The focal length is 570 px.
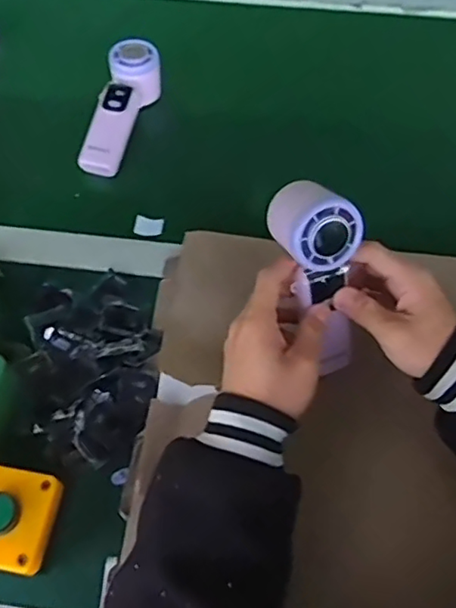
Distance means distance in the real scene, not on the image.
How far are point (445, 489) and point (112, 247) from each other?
383 millimetres

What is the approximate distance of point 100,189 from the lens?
25.71 inches

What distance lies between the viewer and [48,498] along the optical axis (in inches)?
17.07

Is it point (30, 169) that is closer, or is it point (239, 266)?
point (239, 266)

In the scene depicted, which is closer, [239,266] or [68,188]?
[239,266]

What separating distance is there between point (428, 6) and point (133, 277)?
0.55 m

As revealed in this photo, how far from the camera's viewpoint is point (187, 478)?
0.39m

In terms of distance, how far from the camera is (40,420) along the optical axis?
1.599 ft

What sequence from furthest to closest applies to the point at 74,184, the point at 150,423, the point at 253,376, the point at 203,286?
the point at 74,184
the point at 203,286
the point at 150,423
the point at 253,376

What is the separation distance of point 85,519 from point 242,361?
0.633 ft

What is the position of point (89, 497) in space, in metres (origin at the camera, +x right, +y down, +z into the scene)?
(-0.115, 0.161, 0.482)

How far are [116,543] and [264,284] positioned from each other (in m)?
0.24

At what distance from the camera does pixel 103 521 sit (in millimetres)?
475

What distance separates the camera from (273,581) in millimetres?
393

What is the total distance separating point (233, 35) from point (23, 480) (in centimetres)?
63.0

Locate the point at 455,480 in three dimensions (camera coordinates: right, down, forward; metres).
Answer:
(0.192, 0.149, 0.493)

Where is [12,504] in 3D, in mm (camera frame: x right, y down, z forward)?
(-158, 146, 424)

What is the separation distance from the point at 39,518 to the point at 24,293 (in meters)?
0.22

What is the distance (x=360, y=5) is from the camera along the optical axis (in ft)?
2.48

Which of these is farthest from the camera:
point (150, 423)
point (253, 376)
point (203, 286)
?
point (203, 286)

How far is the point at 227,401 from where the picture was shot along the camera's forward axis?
0.42m

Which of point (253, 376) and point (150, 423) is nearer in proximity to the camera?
point (253, 376)

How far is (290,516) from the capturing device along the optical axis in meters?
0.41
